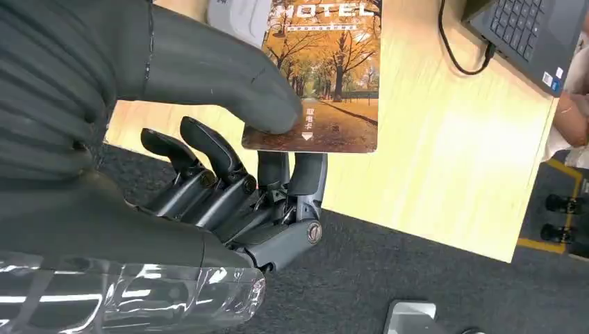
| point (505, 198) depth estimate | 19.5 in. |
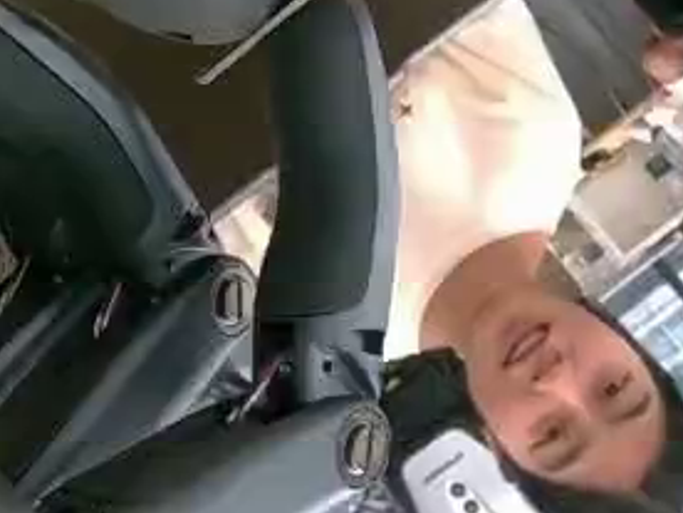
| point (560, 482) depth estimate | 36.4 in. |
